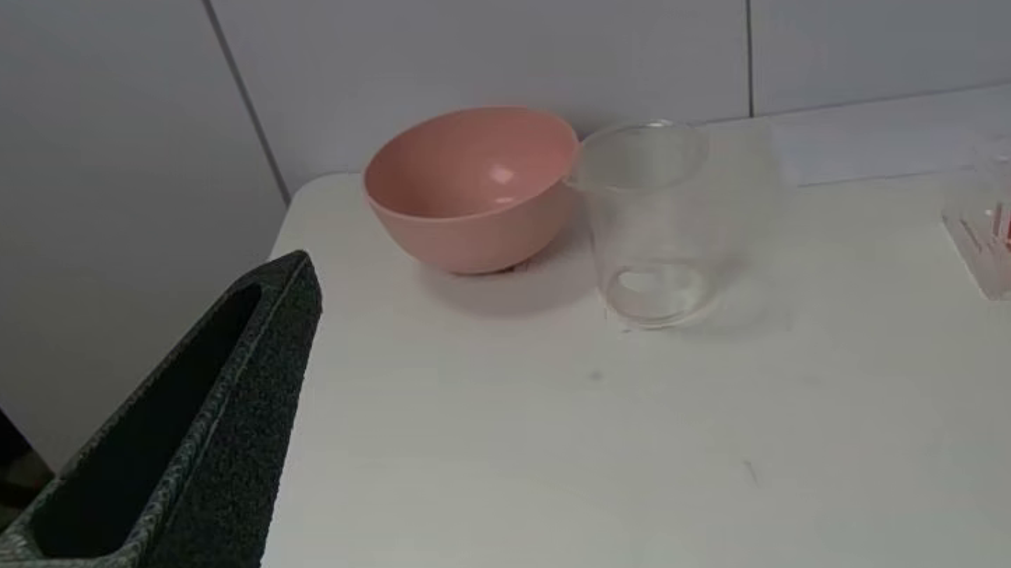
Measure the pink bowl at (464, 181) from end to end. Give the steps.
True span ≈ 13.8 cm
Endpoints: (365, 190), (569, 190)
Span in the image = 569 − 365 = 204 px
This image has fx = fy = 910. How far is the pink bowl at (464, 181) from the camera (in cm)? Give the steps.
Distance from the camera = focal length × true span ÷ span in the image = 910 × 13.8 ÷ 204 = 61.6 cm
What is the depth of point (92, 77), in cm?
70.2
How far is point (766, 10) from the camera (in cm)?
69.2
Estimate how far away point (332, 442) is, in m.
0.523
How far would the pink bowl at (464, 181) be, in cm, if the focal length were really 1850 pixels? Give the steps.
Distance from the camera = focal length × true span ÷ span in the image = 1850 × 13.8 ÷ 204 = 125.1 cm
